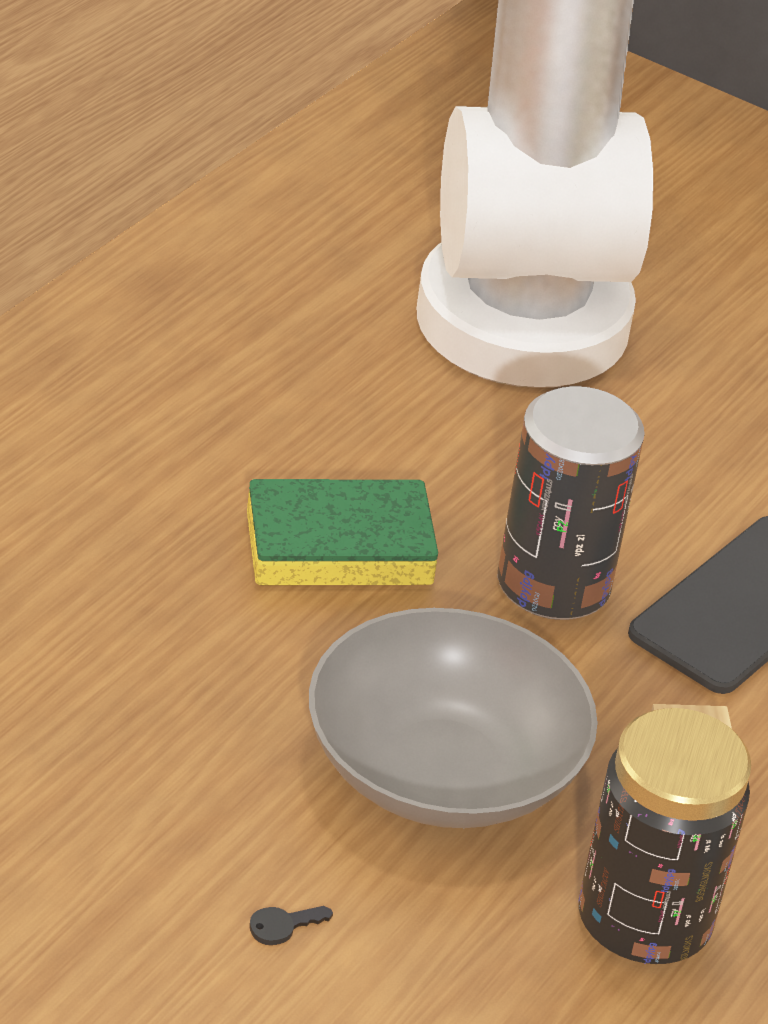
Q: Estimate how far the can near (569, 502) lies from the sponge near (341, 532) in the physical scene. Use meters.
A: 0.14 m
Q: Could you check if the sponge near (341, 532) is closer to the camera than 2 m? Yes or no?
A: yes
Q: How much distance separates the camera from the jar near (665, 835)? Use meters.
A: 1.30 m
